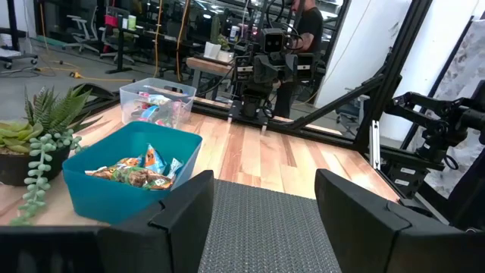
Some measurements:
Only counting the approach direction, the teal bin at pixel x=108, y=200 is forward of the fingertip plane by 139 mm.
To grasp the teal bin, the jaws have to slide left.
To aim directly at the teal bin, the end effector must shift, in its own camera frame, down.
